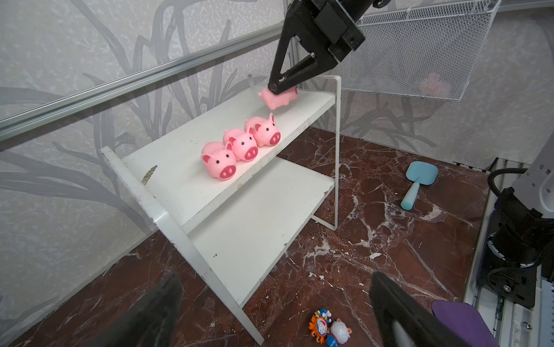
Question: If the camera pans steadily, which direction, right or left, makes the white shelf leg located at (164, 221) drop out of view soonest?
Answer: right

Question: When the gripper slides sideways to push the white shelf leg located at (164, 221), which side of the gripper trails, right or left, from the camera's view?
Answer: right

